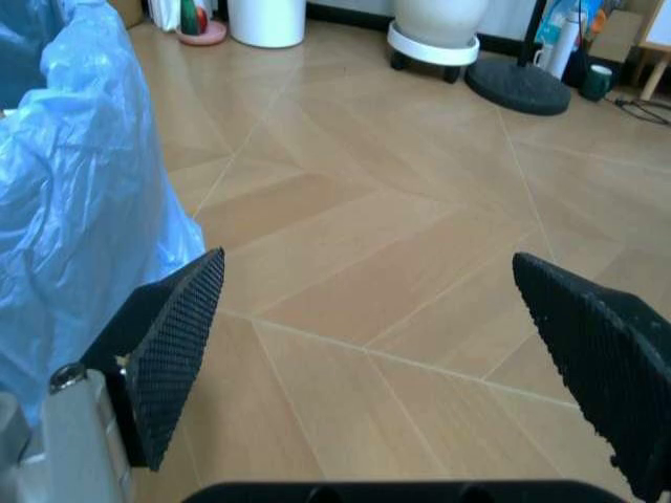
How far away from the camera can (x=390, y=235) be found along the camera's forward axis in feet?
2.543

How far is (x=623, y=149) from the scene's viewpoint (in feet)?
3.858

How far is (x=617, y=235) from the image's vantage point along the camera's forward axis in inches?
33.82

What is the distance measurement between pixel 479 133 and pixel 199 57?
109.3 cm

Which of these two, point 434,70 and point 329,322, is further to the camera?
point 434,70

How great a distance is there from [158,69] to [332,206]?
88.5 centimetres

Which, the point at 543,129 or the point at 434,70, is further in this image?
the point at 434,70

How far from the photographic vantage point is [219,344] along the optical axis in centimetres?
56.0

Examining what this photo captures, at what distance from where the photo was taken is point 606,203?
3.098ft

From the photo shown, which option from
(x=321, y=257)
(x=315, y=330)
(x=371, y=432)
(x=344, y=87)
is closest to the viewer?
(x=371, y=432)

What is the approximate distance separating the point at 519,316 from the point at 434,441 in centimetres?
29.2

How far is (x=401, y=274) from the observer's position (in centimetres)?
70.1

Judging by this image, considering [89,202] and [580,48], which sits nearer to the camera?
[89,202]

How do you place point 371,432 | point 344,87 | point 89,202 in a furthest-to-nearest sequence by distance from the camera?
point 344,87, point 371,432, point 89,202

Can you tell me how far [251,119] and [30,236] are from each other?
962 mm

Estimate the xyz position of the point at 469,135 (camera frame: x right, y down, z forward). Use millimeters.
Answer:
(455, -294, 1128)

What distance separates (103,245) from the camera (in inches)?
7.61

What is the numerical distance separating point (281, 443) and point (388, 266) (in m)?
0.351

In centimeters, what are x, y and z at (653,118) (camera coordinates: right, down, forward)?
(132.0, -41.4, 138.2)

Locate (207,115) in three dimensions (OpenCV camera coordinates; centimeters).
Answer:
(-39.4, -32.2, 105.5)

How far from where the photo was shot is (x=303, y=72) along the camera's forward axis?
134.8 cm

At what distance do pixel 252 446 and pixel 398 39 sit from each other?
133.5 centimetres

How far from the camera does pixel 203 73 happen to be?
4.126ft
